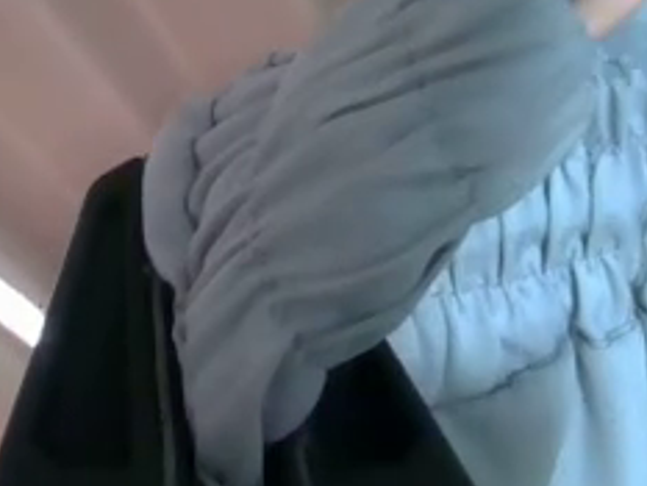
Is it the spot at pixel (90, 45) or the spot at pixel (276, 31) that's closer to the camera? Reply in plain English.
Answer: The nearer one is the spot at pixel (90, 45).
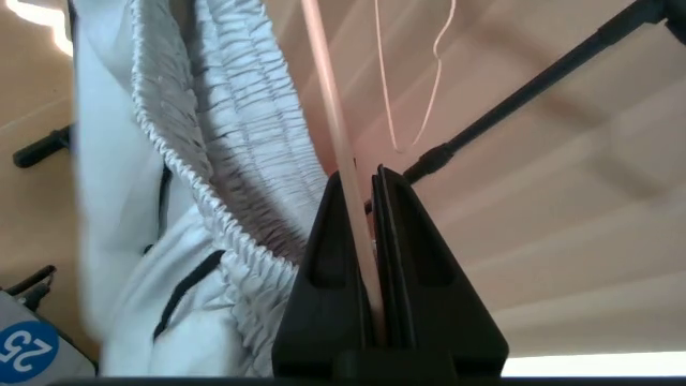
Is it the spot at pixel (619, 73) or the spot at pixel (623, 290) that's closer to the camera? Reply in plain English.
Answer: The nearer one is the spot at pixel (619, 73).
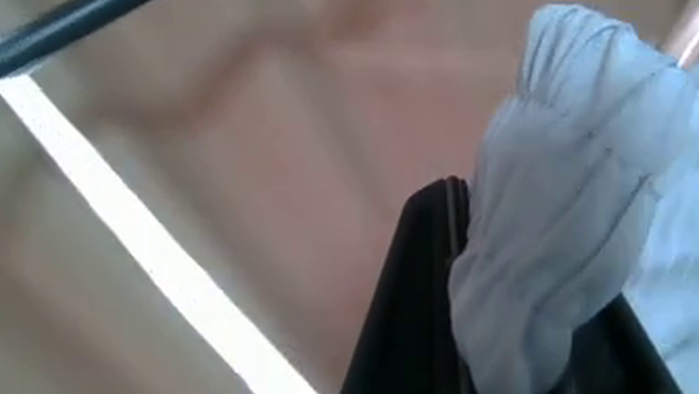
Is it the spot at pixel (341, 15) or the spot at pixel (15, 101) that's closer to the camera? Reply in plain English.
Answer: The nearer one is the spot at pixel (15, 101).
